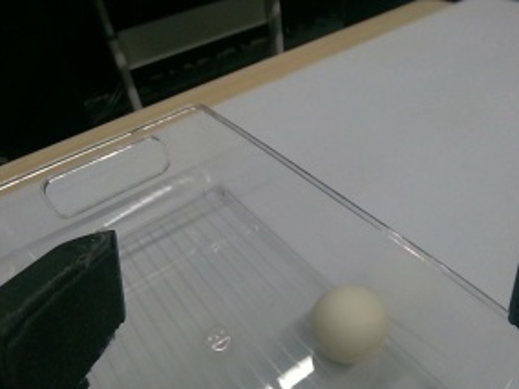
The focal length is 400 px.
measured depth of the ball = 198 millimeters.
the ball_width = 39 millimeters.
